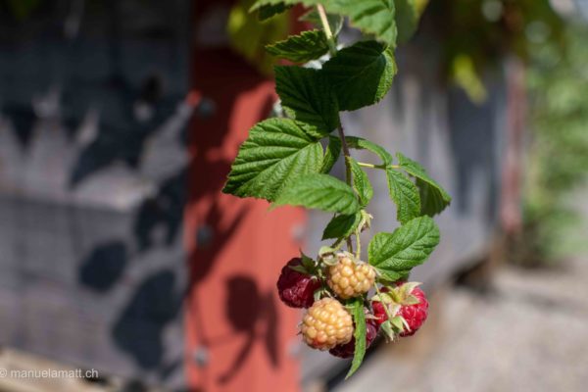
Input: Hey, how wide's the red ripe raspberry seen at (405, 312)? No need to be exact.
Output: 2 centimeters
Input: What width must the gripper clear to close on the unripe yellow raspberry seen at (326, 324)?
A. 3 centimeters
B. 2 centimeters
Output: B.
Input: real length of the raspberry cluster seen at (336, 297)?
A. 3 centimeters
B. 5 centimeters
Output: B.
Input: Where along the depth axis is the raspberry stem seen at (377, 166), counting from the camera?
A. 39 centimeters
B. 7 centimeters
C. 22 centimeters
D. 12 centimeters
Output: A.
